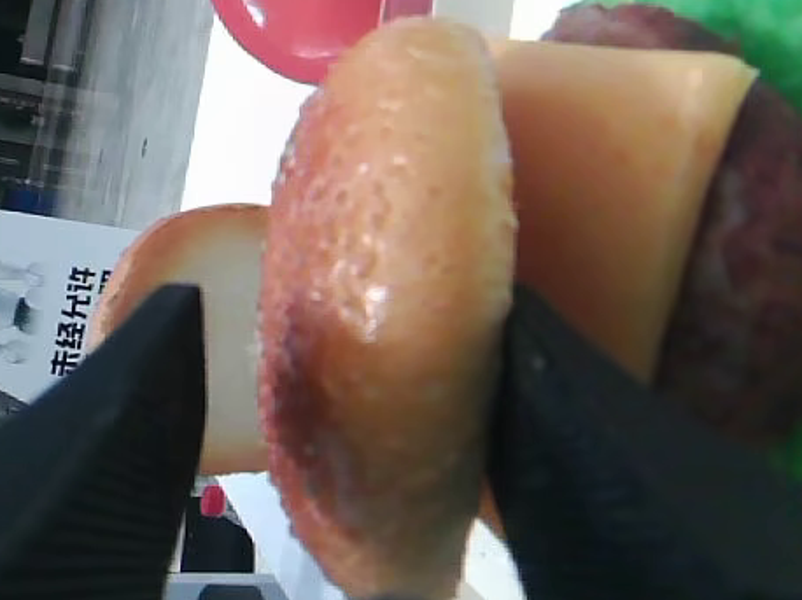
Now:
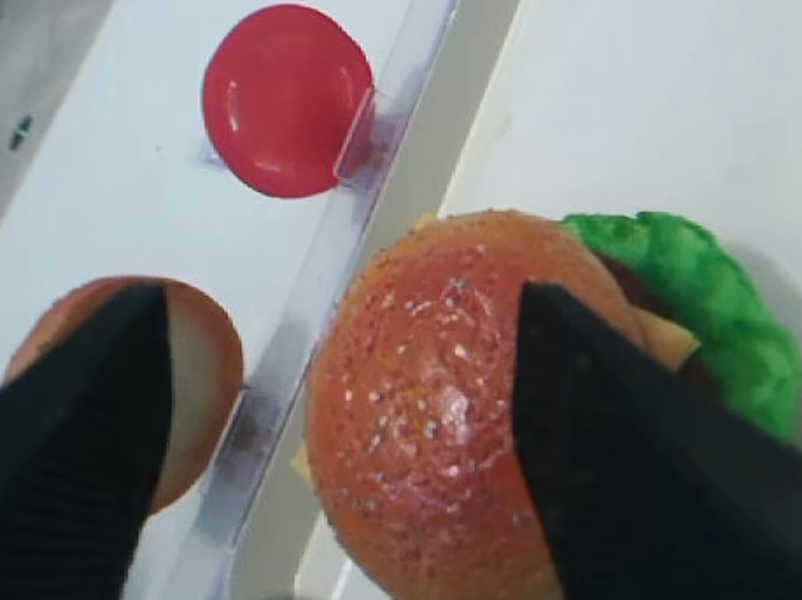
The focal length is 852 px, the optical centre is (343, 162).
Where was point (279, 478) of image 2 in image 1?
hidden
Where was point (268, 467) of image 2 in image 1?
hidden
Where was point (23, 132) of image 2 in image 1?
hidden
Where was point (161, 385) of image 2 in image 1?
on the gripper
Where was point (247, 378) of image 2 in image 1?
hidden
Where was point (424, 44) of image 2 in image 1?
out of view
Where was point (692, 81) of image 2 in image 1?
out of view
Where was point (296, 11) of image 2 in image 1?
out of view
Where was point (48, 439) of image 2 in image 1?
on the gripper
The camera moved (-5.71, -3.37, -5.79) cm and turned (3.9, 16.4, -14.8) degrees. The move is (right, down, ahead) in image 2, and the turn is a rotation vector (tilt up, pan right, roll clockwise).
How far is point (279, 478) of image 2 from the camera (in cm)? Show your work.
Match in image 1: hidden, so can't triangulate
Depth by eye ≈ 31.6 cm
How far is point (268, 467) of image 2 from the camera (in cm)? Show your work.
Match in image 1: hidden, so can't triangulate
Depth by eye ≈ 31.8 cm
